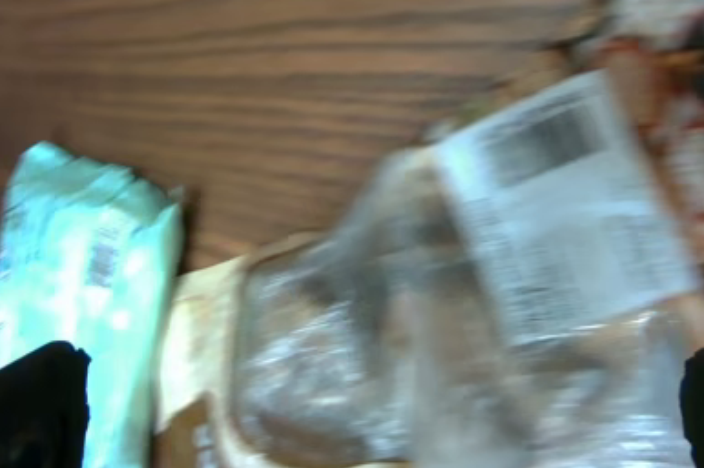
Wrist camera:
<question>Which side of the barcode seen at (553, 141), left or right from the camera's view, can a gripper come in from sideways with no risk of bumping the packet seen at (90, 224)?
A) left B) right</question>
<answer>B</answer>
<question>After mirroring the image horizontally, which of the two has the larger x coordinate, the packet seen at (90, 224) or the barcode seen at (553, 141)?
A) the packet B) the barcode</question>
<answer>A</answer>
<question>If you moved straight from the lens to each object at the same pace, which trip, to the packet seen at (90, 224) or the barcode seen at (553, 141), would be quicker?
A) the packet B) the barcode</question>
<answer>B</answer>
